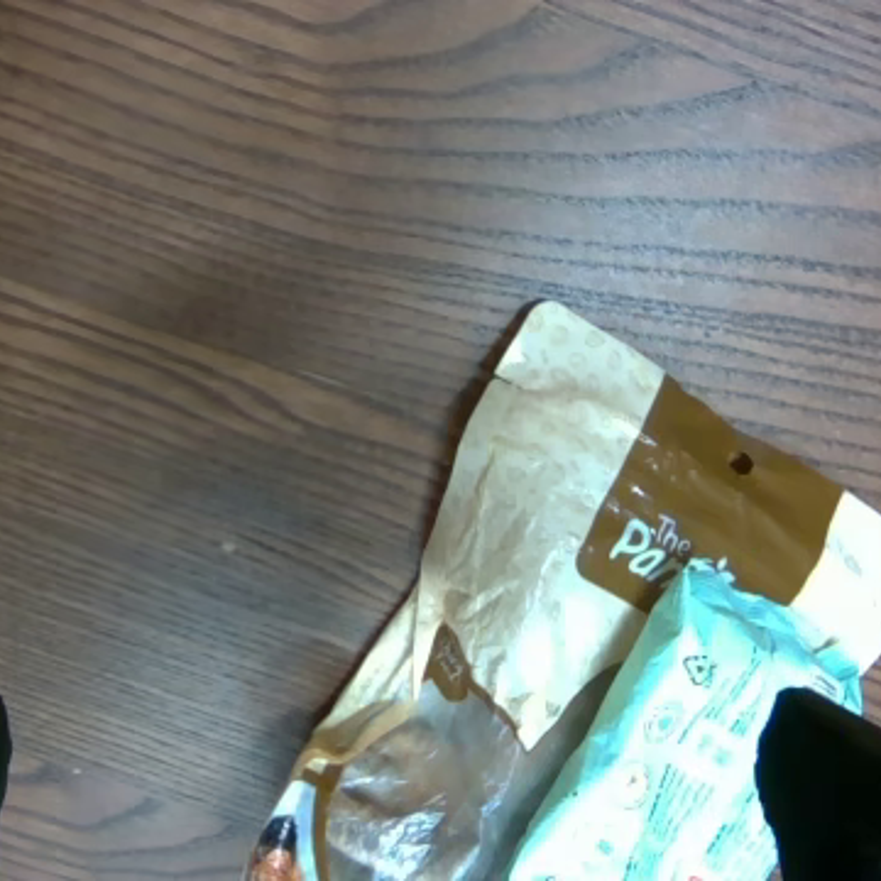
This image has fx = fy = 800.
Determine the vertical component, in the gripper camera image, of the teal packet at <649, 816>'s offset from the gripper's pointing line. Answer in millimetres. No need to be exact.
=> 113 millimetres down
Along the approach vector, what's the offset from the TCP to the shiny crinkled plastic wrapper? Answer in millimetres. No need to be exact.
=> 121 millimetres
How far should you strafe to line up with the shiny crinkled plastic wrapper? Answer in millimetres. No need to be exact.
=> 67 millimetres to the right
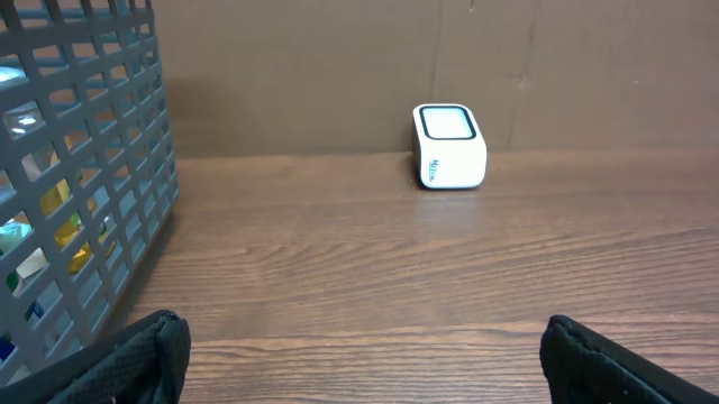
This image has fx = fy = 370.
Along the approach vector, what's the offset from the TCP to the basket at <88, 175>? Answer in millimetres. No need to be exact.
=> 160 millimetres
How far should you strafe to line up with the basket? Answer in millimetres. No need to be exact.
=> 186 millimetres to the left
